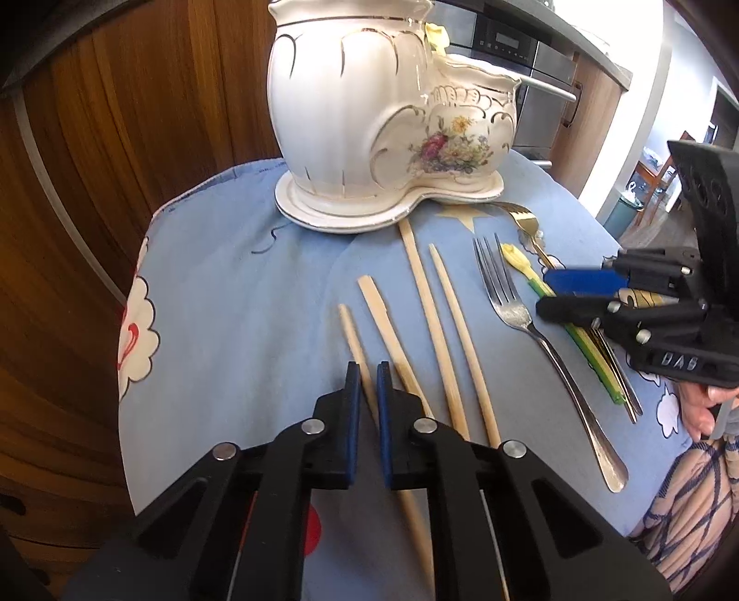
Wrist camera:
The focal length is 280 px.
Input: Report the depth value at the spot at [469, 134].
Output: Depth: 144 mm.
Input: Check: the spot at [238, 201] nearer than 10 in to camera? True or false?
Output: true
